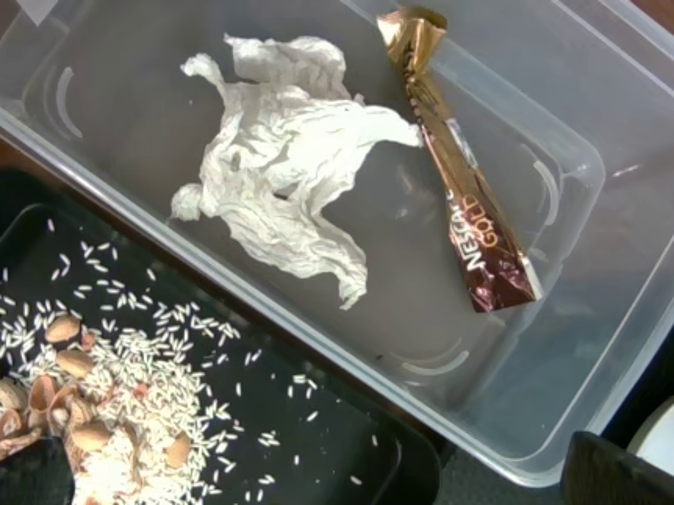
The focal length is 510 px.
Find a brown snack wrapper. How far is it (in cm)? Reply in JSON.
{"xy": [499, 275], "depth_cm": 27.1}
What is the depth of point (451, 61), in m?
0.30
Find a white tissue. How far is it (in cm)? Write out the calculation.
Pixel: (286, 150)
Opposite edges: (239, 241), (342, 54)
Span in pixels = √((342 - 239)² + (241 - 54)²) = 213 px
Real span ≈ 11.2 cm
Distance from the camera = focal length × real span / span in pixels = 510 × 11.2 / 213 = 26.8 cm
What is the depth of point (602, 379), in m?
0.20
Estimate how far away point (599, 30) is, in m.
0.22
